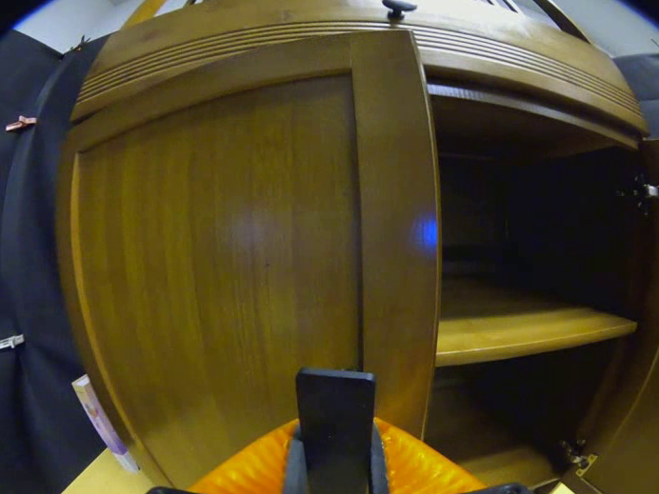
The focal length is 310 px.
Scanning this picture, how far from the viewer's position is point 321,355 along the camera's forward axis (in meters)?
0.16

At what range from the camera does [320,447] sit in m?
0.11

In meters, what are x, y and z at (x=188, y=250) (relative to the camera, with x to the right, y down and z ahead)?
(-0.086, 0.001, 0.173)

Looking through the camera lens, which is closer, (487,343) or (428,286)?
(428,286)

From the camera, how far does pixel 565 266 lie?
343mm

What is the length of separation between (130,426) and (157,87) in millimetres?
335

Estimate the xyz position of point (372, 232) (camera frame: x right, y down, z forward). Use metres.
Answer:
(0.021, -0.008, 0.150)

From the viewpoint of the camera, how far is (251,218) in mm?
163

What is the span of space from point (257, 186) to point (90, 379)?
258mm

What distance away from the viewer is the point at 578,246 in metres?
0.31

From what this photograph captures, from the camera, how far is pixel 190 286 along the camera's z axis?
0.17 m

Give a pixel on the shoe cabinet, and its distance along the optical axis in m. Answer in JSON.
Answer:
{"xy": [259, 261], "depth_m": 0.163}

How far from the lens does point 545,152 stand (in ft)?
1.17

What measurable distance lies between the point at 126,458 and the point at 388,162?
66.8cm

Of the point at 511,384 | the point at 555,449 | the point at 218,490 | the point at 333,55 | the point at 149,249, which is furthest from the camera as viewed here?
the point at 511,384

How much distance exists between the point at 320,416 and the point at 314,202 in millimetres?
117

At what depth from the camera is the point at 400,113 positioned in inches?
5.62

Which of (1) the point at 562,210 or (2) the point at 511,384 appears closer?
(1) the point at 562,210
